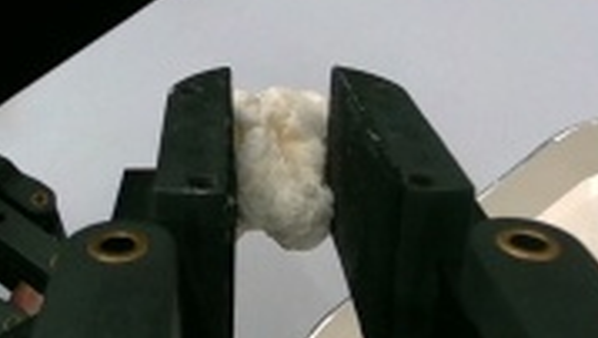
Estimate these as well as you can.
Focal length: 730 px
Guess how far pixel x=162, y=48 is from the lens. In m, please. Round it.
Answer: Its depth is about 0.46 m.
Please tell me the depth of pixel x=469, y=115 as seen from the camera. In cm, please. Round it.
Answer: The camera is 31 cm from pixel x=469, y=115.
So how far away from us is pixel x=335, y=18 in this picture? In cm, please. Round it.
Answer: Roughly 40 cm.
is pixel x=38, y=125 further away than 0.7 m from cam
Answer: No.
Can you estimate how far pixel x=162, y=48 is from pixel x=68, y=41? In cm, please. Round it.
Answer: Somewhere around 80 cm.
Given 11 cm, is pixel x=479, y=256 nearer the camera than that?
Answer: Yes.
